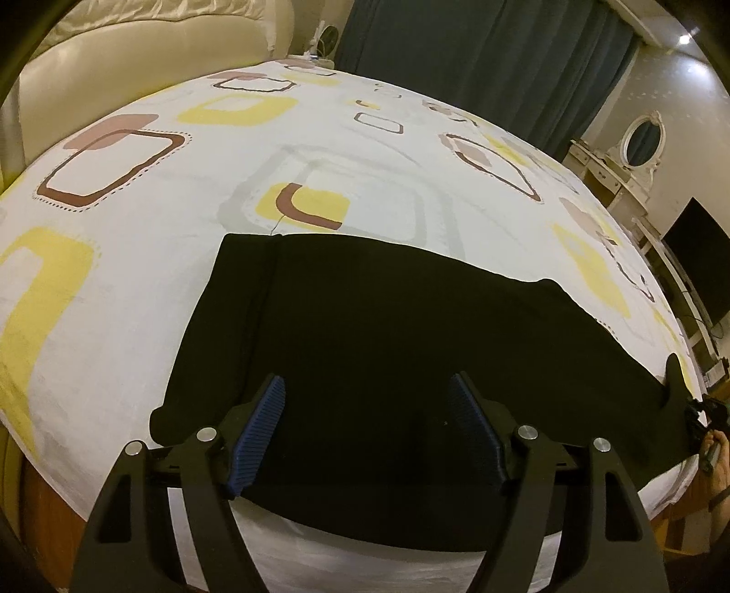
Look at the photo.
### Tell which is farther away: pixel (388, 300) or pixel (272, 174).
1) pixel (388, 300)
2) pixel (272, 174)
2) pixel (272, 174)

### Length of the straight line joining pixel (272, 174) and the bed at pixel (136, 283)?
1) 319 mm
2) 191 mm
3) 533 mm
2) 191 mm

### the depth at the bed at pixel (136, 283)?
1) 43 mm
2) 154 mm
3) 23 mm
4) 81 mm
2) 154 mm

